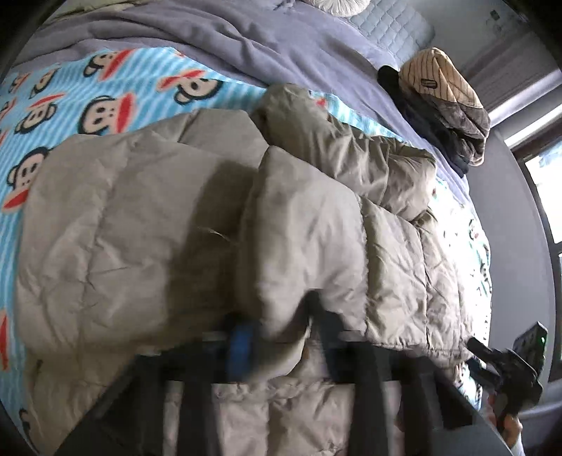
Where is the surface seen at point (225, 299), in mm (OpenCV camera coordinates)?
(-33, 34, 117)

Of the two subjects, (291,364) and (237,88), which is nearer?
(291,364)

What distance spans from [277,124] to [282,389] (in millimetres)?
205

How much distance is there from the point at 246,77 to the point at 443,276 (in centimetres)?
37.7

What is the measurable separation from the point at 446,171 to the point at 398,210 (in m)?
0.50

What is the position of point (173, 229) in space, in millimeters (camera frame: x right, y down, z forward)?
(-62, -6, 111)

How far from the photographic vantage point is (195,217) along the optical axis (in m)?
0.12

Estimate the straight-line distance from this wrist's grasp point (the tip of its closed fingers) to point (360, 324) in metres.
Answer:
0.06

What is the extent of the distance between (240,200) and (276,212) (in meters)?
0.04

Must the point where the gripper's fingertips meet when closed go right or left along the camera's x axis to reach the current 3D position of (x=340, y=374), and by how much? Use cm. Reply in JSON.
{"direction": "right", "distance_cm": 2.1}

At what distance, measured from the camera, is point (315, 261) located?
11.8 cm

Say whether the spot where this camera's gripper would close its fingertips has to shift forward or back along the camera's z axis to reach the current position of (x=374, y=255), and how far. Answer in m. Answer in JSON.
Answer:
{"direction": "forward", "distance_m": 0.027}

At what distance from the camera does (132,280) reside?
9.6 centimetres

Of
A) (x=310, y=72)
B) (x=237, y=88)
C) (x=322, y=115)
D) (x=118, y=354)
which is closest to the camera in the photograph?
(x=118, y=354)

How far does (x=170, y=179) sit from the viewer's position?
0.372 ft

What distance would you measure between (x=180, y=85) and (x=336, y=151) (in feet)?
0.64

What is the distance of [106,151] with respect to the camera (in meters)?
0.10

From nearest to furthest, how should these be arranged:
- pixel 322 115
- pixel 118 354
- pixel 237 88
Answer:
pixel 118 354 < pixel 322 115 < pixel 237 88

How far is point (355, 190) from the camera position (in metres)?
0.18

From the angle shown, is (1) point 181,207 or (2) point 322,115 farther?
(2) point 322,115

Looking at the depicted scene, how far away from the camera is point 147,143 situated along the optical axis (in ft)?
0.36

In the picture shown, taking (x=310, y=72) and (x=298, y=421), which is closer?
(x=298, y=421)

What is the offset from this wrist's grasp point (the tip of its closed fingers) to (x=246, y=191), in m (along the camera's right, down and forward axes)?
(-0.024, -0.066, 0.007)

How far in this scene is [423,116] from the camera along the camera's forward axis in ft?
1.44

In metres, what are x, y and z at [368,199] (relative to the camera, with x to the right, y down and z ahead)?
(0.078, -0.037, 0.186)

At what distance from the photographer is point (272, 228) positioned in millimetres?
106

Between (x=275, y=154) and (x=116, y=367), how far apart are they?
159 millimetres
